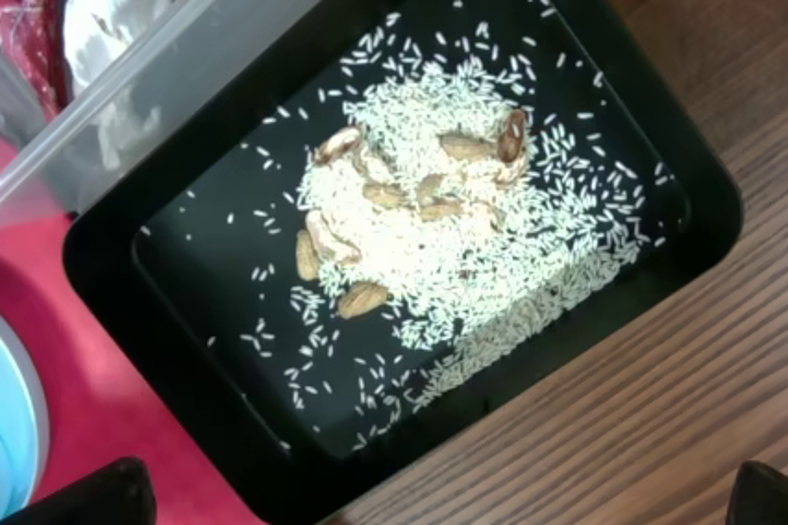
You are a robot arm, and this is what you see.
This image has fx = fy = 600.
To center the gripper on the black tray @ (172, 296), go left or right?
Pretty sure it's left.
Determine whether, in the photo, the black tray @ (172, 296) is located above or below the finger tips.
The black tray @ (172, 296) appears above the finger tips in the photo.
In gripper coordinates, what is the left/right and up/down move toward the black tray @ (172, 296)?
Go 14.5cm to the left and 7.6cm down.
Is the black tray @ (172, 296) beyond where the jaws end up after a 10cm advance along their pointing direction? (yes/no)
Yes.
